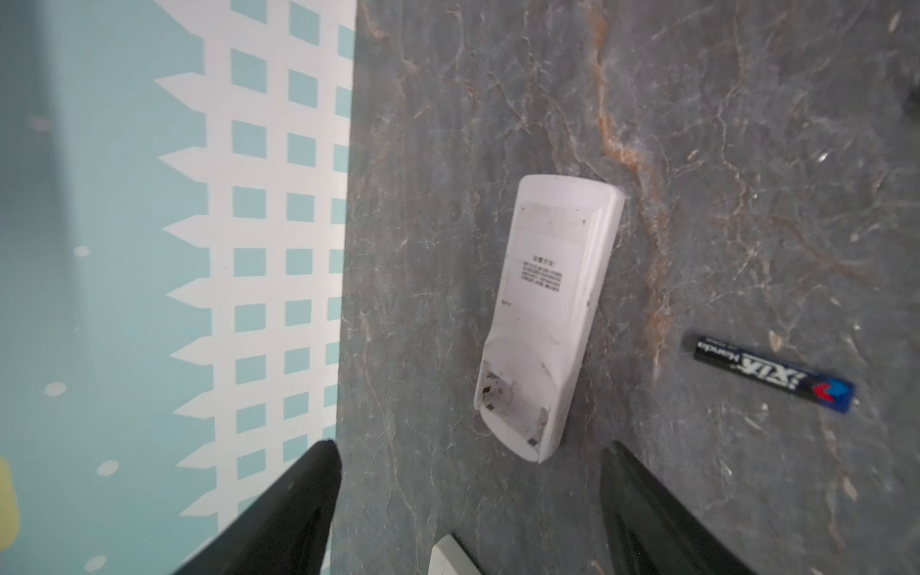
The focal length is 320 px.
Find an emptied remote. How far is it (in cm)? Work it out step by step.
Location: (547, 308)
Opposite edges: (505, 445), (576, 177)
Span in the image = sqrt((576 - 505)**2 + (445 - 177)**2) = 277 px
Actual span ~ 14.9 cm
Distance = focal length * actual span / span in the image = 320 * 14.9 / 277 = 17.2 cm
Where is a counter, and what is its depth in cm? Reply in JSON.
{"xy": [746, 149], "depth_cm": 12.2}
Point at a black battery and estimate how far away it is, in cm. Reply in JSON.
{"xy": [774, 373], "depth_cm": 11.3}
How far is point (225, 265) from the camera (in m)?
0.342
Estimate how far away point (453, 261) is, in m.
0.245
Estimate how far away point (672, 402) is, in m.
0.144
